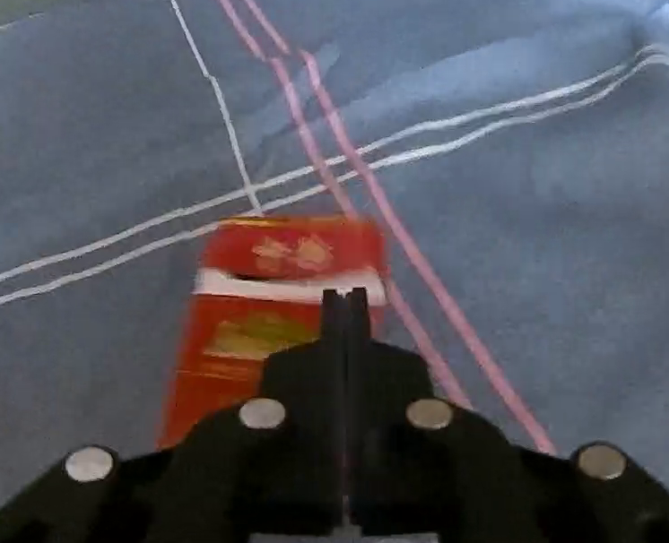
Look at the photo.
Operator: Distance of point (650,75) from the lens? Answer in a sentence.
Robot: Its depth is about 23.0 cm.
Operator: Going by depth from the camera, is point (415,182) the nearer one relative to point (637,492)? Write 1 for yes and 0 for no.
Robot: 0
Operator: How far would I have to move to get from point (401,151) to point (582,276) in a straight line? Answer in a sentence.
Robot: It's about 8.9 cm.
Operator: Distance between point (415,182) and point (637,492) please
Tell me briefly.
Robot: About 16.2 cm, straight-line.
